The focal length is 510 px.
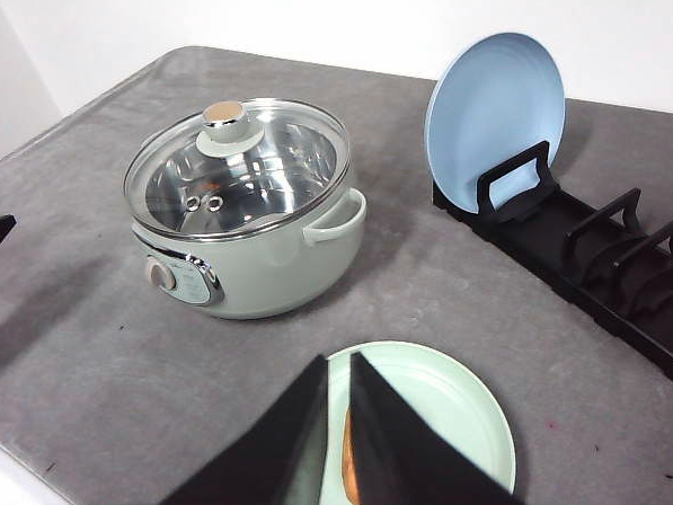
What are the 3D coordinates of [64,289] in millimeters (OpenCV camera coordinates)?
(-334, 45, 633)

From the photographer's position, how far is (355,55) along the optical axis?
93.2 centimetres

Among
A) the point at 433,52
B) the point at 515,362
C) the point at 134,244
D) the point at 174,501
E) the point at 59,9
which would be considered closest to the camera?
the point at 174,501

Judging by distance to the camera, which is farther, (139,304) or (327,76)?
(327,76)

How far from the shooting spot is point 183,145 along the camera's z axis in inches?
21.94

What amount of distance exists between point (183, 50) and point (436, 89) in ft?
2.503

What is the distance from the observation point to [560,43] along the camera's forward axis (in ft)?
2.439

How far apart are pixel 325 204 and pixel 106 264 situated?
33.5cm

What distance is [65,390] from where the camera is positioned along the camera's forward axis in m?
0.528

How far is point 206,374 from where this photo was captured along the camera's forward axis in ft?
1.702

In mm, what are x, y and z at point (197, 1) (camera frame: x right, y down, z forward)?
(-280, -506, 1032)

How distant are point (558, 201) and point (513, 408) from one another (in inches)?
10.88

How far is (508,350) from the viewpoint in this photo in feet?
1.624

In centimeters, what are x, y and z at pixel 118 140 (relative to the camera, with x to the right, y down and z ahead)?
(-36.8, -19.0, 86.6)

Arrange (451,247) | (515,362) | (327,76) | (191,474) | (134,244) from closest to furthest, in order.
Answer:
(191,474) → (515,362) → (451,247) → (134,244) → (327,76)

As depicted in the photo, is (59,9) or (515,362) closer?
(515,362)

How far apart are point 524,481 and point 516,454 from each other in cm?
2.2

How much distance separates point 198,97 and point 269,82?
13.3 centimetres

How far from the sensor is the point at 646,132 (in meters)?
0.697

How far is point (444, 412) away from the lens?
454 mm

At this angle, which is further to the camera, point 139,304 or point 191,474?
point 139,304

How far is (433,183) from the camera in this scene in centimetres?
64.0

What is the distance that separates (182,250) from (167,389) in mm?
146
